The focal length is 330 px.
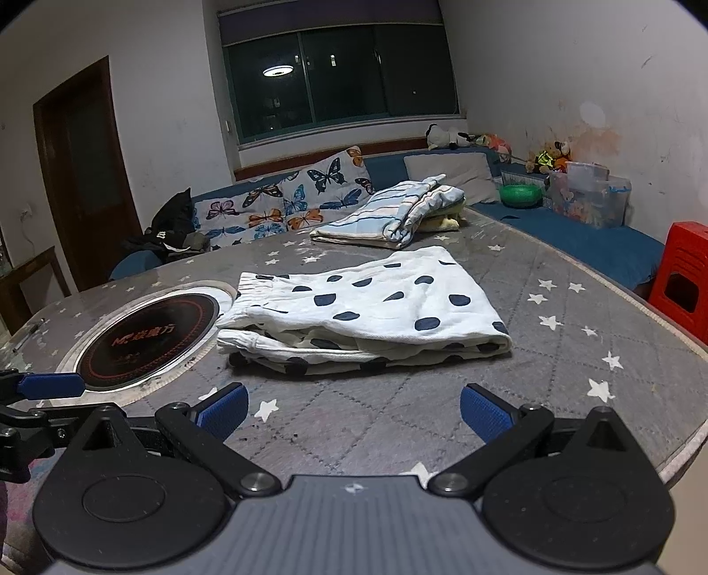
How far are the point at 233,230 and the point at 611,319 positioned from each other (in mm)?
1976

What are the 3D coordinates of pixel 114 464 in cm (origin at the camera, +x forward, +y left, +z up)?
(4.9, 5.0, -3.3)

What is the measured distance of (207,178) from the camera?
6.705 feet

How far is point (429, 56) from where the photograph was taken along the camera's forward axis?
240.6cm

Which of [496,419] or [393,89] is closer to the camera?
[496,419]

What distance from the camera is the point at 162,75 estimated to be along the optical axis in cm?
159.3

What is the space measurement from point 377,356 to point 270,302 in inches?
5.04

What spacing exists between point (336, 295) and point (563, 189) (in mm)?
1724

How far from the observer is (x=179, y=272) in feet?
2.00

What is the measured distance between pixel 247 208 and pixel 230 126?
36.16 inches

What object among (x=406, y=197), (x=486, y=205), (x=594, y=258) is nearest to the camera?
(x=406, y=197)

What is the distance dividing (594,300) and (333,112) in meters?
2.90

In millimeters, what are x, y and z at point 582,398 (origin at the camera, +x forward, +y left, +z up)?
(191, -168, -68)

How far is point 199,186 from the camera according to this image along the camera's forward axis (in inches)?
80.98

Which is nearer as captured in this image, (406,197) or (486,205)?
(406,197)

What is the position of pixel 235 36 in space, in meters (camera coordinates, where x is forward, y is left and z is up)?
(2.046, 1.057, 2.419)

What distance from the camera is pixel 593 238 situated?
1.20m

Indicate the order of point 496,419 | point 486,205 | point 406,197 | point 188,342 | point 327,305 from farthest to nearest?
point 486,205 → point 406,197 → point 188,342 → point 327,305 → point 496,419

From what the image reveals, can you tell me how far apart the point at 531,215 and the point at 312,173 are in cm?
133.9

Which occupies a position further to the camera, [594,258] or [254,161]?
[254,161]

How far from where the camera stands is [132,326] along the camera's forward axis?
0.43m

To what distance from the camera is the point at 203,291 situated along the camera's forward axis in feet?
1.64

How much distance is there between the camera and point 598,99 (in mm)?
1138
